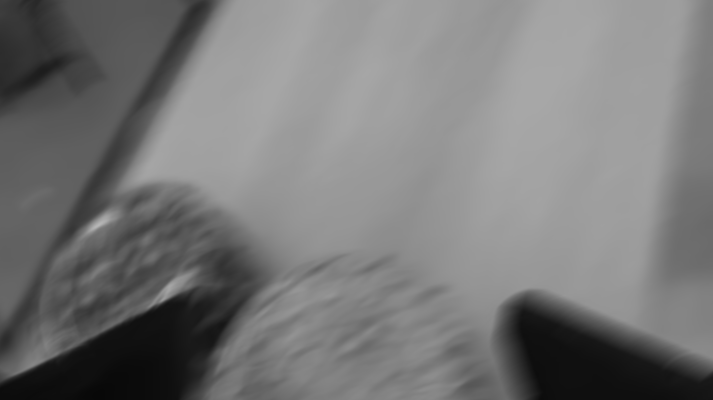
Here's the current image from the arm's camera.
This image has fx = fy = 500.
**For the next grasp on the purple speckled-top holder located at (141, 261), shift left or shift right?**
left

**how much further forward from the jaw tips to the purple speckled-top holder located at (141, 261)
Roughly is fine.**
around 4cm

